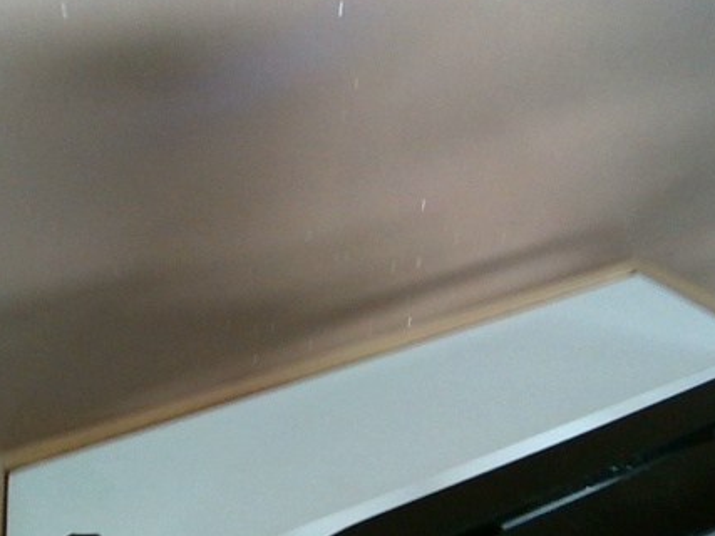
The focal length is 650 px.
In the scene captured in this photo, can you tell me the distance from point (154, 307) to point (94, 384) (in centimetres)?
4.1

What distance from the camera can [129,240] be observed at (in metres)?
0.242

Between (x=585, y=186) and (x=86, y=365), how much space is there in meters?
0.252

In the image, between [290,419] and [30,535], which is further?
[290,419]

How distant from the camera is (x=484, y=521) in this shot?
5.80 inches

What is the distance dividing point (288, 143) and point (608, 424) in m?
0.154

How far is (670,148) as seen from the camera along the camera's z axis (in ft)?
1.152

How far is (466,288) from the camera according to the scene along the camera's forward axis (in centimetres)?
33.0

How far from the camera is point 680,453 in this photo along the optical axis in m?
0.165

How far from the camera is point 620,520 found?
0.565ft

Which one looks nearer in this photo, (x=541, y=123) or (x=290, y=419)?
(x=290, y=419)

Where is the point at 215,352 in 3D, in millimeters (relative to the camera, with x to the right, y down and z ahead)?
(-62, 37, 280)

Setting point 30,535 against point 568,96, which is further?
point 568,96

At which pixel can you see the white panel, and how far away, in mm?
[297,449], 265 mm

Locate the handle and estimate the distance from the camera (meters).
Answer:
[585, 474], 0.156 meters

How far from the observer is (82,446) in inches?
10.60

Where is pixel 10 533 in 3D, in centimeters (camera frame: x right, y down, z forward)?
(-12.9, 9.9, 23.1)

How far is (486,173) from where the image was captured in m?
0.304

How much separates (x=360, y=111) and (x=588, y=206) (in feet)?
0.481
